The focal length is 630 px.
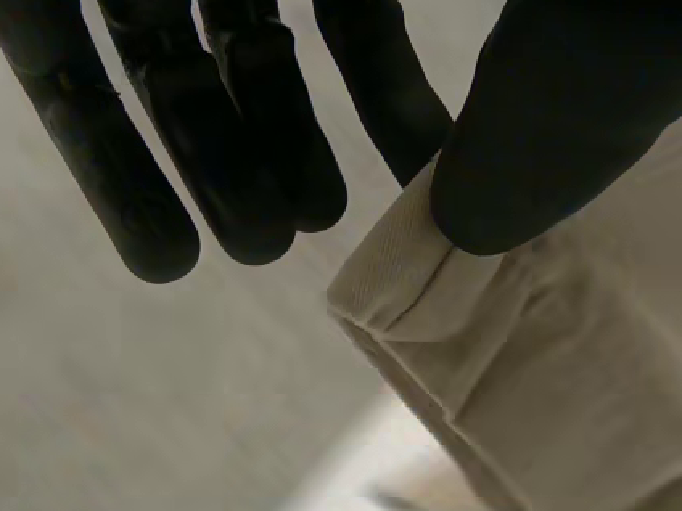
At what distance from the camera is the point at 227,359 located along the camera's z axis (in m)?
0.70

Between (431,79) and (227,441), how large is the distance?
0.51 metres

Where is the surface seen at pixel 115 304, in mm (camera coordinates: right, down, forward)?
(-242, 53, 669)

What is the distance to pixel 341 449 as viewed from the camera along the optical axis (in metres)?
0.71

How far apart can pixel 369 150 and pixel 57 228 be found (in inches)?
14.50

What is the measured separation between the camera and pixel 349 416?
739 mm

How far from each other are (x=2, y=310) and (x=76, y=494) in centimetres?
20.4

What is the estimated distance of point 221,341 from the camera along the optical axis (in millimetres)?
700

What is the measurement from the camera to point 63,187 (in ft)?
2.18

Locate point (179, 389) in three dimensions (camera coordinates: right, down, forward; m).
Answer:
(-0.176, 0.147, 0.681)

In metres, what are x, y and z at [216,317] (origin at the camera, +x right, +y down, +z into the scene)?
(-0.139, 0.069, 0.701)

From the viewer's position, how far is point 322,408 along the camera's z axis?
73.0 cm

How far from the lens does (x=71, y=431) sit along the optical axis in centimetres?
64.3

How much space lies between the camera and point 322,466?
2.355 feet

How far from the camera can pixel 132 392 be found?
66.6 centimetres

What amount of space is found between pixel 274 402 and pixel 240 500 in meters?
0.11
